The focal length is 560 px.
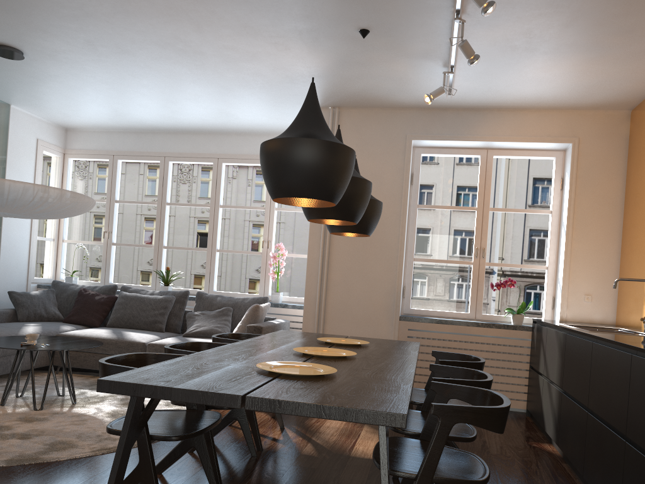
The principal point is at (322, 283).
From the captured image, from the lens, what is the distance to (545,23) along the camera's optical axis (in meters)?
3.47

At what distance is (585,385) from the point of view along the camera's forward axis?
10.7 ft

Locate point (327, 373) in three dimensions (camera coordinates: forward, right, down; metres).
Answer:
(2.36, 0.02, 0.38)

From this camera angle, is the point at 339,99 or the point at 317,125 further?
the point at 339,99

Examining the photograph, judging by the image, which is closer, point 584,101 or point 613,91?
point 613,91

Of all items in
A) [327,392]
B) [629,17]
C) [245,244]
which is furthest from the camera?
[245,244]

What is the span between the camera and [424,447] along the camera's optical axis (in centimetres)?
238

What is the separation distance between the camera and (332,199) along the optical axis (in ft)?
7.59

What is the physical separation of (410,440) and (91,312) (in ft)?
15.0

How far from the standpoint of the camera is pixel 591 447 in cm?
308

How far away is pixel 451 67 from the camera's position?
4.25 meters

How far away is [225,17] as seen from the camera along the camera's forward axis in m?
3.70

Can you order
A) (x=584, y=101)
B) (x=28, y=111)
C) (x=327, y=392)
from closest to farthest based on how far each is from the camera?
(x=327, y=392)
(x=584, y=101)
(x=28, y=111)

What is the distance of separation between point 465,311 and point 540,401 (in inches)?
2005

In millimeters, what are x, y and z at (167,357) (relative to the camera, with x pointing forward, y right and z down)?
(2746, -762, 363)

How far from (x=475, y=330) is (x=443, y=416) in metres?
3.32

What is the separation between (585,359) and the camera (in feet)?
10.9

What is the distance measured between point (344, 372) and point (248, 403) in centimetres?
73

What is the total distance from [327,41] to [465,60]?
1.03 m

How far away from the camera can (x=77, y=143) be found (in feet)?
23.1

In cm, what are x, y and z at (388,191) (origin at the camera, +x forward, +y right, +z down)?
(534, 64, -89)

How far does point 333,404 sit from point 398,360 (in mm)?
1302
